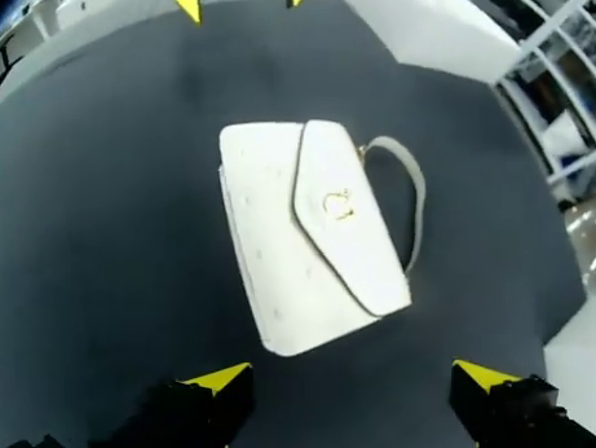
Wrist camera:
Distance to pixel <173, 141> exceeds distance to the bag seen at <305, 241> by how much, in cm? Answer in JSON. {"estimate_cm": 7.7}
how far away is pixel <521, 290> from the camera in this shot
[cm] Answer in JSON. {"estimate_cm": 30.2}
Which is the far one, pixel <310, 258> or pixel <228, 64>? Answer in JSON. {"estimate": "pixel <228, 64>"}
Pixel <566, 334> is less than 20 centimetres from camera, true? Answer in JSON. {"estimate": false}
